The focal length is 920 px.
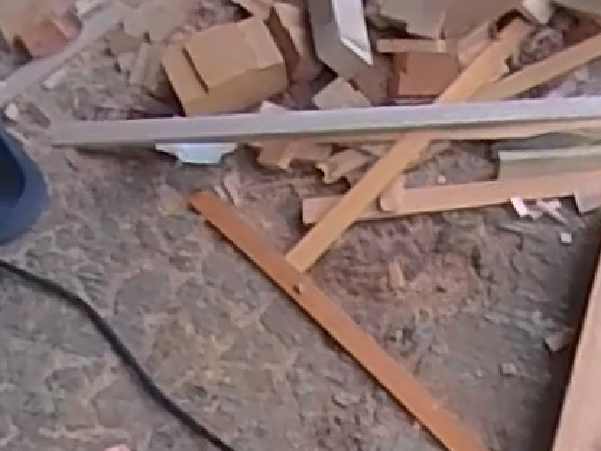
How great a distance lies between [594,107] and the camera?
0.90 m

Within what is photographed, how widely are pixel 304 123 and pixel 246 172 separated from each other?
8.2cm

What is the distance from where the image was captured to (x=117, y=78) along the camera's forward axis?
3.266ft

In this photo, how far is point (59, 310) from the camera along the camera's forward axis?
2.758 ft

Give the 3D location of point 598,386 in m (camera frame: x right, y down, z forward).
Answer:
(0.232, 0.125, 0.685)

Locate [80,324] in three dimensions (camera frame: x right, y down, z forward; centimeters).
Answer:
(-19.3, 8.9, 83.3)

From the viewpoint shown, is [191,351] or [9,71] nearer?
[191,351]

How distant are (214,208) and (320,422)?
0.821 ft

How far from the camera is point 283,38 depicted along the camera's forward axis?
3.141 feet

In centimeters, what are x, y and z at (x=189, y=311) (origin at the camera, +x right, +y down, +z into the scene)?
(-9.8, 7.9, 84.0)

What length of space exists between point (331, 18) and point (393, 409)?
0.39m

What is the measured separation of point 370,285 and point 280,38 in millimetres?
282

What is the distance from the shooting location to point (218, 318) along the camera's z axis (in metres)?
0.83

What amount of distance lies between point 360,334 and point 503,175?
0.21 meters

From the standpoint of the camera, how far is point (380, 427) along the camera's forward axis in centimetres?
75.8

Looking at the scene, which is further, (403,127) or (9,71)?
(9,71)

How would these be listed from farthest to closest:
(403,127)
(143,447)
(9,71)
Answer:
(9,71) → (403,127) → (143,447)

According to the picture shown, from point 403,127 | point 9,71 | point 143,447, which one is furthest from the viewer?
point 9,71

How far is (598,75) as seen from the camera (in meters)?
0.93

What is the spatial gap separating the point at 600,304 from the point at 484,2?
345 millimetres

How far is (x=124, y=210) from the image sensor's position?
2.984 ft

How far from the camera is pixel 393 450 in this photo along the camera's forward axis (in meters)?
0.74
